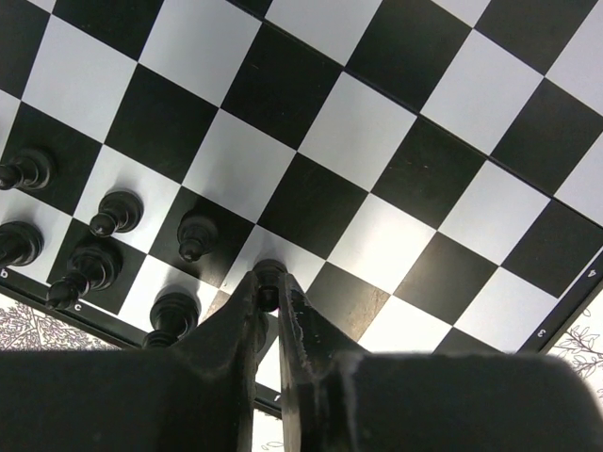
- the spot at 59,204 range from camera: 0.148 m
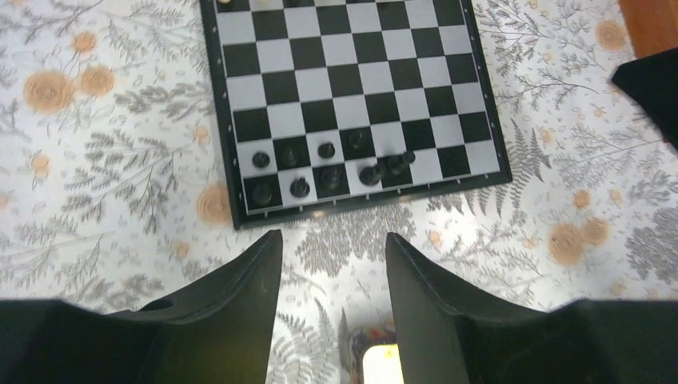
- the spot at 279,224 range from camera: 0.326 m
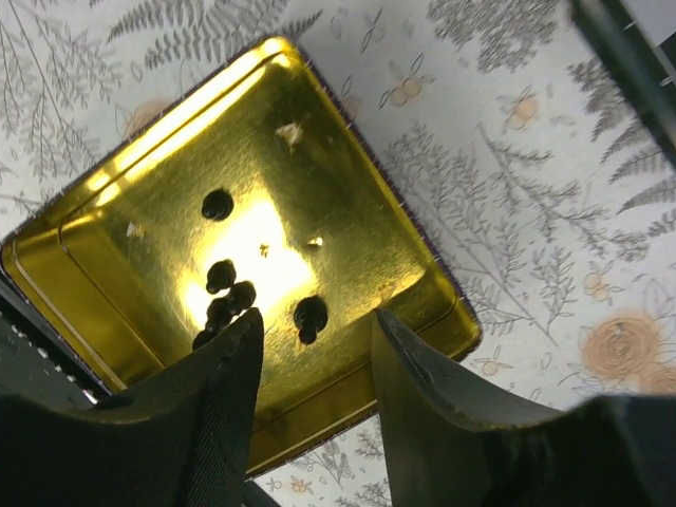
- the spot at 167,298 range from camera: 0.261 m
